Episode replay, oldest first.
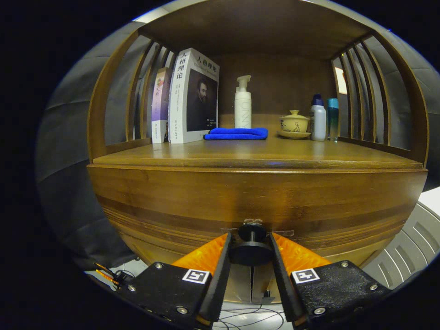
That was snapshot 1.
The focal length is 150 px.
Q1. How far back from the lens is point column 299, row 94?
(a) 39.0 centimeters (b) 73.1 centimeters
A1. a

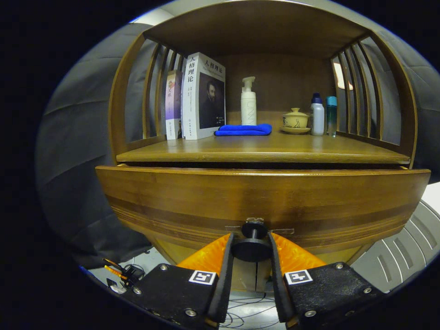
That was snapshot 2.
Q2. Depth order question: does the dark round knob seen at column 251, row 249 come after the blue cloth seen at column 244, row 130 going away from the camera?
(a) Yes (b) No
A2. b

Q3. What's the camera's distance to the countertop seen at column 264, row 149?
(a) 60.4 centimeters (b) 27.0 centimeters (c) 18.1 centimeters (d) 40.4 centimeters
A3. c

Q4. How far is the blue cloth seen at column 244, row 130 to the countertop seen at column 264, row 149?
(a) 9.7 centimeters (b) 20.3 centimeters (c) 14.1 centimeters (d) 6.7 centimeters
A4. b

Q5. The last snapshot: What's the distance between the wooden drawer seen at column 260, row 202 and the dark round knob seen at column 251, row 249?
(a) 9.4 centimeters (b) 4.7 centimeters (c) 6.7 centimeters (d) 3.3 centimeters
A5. b

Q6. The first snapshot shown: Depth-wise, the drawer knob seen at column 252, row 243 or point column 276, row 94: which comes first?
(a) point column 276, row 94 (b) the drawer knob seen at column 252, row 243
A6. b

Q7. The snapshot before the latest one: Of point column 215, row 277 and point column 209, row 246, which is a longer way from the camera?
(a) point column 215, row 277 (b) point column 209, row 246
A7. b

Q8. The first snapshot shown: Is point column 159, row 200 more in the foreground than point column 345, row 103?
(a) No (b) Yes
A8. b

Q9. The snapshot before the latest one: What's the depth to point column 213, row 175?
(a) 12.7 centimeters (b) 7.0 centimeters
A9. a

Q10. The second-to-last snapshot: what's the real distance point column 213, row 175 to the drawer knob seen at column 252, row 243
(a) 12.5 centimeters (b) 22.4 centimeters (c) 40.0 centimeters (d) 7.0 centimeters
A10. d

